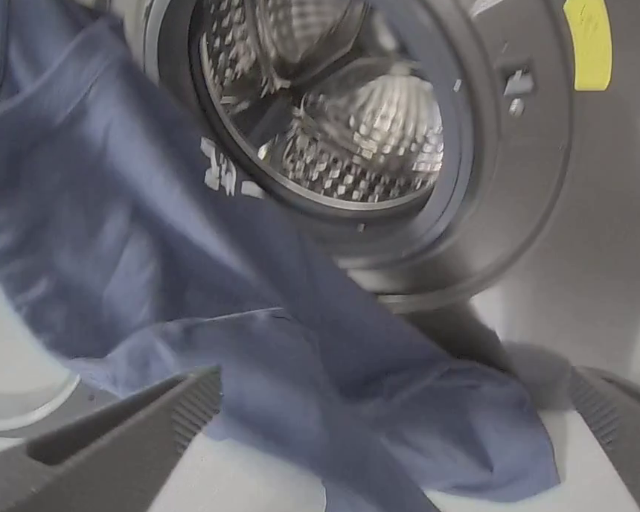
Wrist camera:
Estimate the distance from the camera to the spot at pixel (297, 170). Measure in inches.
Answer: The depth is 20.4 in.
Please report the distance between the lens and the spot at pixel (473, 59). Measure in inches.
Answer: 7.8 in from the camera.
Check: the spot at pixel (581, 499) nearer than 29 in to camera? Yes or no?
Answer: Yes.
